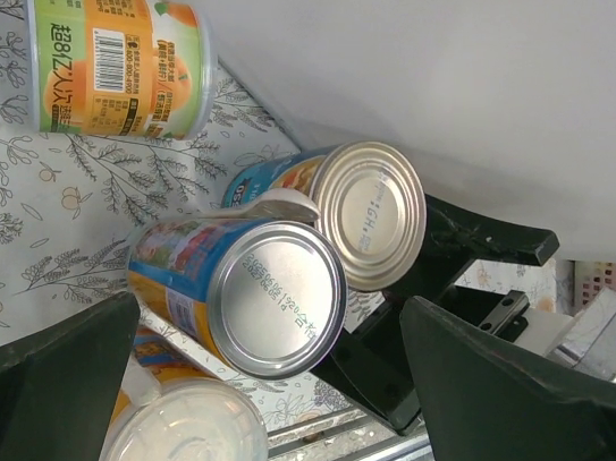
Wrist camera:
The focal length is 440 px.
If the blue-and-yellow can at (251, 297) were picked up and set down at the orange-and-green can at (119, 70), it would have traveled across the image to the left.
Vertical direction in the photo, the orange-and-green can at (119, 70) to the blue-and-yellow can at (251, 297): down.
